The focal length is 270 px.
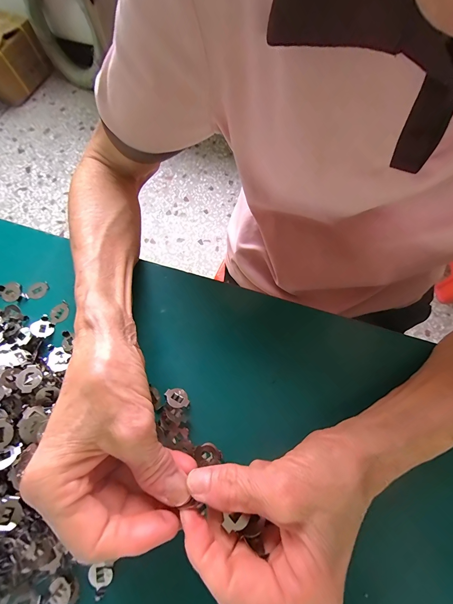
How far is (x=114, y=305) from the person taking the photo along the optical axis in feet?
0.606

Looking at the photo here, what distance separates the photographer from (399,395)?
0.195 m

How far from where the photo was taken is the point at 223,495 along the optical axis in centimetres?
15.1

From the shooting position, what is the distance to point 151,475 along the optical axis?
154 millimetres

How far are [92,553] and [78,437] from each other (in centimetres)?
5.4

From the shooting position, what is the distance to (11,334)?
0.783 ft

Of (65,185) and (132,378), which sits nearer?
(132,378)

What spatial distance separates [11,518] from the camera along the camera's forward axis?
0.581 feet

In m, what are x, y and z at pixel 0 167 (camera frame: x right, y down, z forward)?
(-0.988, -0.586, 1.177)

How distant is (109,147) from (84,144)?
1321 millimetres

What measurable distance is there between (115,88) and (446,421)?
1.120 ft

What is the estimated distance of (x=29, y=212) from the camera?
1122 millimetres

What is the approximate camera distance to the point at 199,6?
15.6cm

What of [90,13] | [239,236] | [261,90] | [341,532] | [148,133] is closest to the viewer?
[341,532]

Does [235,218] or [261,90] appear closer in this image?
[261,90]

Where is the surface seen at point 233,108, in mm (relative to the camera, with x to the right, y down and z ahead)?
(6, -153, 212)

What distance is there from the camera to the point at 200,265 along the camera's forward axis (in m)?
1.086

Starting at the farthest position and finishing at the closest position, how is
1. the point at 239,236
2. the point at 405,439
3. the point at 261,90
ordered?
the point at 239,236 > the point at 261,90 > the point at 405,439

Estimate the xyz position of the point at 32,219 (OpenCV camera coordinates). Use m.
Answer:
(-0.804, -0.341, 1.114)

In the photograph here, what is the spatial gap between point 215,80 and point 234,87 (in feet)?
0.047

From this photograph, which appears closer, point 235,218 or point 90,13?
point 235,218

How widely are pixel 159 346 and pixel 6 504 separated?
14.2 cm

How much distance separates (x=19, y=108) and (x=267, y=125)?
1.673 meters
